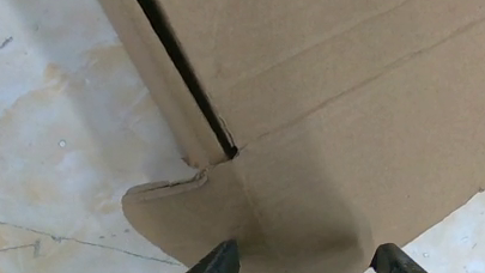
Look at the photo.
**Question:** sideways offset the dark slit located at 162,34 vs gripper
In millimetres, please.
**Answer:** 41 mm left

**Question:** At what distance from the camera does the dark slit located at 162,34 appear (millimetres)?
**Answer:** 124 mm

